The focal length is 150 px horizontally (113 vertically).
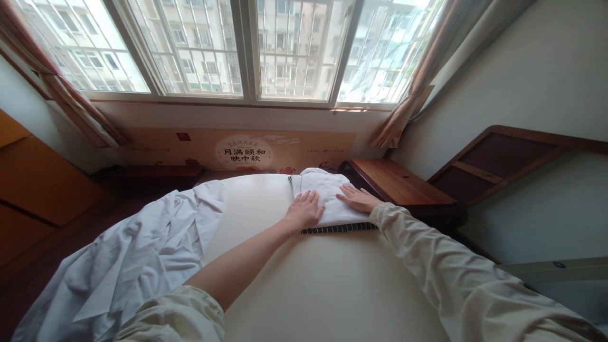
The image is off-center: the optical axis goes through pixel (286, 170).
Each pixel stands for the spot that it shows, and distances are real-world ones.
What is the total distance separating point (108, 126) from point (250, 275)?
169.1cm

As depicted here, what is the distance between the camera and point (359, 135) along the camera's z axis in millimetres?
1446

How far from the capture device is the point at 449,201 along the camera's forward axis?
37.89 inches

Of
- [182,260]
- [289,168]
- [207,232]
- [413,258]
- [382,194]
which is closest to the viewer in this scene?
[413,258]

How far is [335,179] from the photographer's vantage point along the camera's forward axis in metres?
0.636

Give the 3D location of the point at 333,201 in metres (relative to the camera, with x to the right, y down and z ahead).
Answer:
(0.161, 0.138, 0.510)

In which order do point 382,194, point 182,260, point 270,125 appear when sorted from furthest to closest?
point 270,125
point 382,194
point 182,260

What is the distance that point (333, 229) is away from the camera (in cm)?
44.1

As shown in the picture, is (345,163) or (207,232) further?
(345,163)

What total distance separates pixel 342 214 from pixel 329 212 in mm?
38

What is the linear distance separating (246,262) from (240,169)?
1.450 meters

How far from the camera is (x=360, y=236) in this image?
0.436 meters

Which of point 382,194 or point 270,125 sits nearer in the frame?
point 382,194

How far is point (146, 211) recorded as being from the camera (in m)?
0.440

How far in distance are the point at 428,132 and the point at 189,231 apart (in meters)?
1.796

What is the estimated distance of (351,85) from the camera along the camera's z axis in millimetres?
1201

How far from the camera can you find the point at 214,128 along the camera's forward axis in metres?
1.303

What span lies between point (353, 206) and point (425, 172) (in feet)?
3.908

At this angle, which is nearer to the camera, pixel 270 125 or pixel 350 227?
pixel 350 227

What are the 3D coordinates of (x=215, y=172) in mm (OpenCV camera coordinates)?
(-760, 21, 1607)

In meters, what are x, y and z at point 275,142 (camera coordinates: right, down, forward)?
(-0.103, -0.349, 1.401)

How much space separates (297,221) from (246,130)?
119.7 cm

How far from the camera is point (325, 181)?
60.7 centimetres
